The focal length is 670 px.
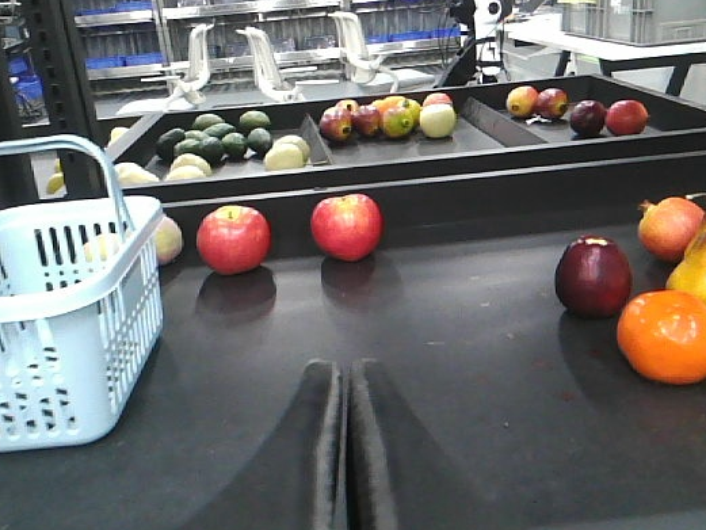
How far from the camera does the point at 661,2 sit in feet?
7.062

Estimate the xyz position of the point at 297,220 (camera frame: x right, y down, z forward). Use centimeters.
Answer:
(-8.5, -6.7, 100.9)

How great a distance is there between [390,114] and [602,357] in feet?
3.341

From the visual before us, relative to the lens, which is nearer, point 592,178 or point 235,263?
point 235,263

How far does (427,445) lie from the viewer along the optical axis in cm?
8.9

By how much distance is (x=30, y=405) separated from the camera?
0.554 metres

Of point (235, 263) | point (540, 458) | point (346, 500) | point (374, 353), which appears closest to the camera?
point (346, 500)

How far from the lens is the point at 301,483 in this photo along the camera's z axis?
0.078 meters

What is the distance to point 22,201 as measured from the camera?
1036 mm

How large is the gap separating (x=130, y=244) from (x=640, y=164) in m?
0.771

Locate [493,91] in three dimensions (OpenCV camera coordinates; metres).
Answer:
(0.367, -0.454, 1.746)

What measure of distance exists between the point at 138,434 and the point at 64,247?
10.68 inches

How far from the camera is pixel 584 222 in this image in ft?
3.231

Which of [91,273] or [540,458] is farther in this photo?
[91,273]

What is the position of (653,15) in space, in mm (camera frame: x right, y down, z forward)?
(970, -808, 2170)

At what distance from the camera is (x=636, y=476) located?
0.501 meters

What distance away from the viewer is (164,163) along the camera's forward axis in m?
1.513

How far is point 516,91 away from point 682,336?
3.890 ft

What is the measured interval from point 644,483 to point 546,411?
99 mm

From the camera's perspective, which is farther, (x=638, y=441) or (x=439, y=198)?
(x=439, y=198)

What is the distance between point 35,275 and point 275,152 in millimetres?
567

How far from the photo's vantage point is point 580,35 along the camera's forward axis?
2.668 meters

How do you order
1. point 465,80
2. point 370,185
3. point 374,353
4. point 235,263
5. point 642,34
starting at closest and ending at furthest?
point 374,353 → point 235,263 → point 370,185 → point 642,34 → point 465,80
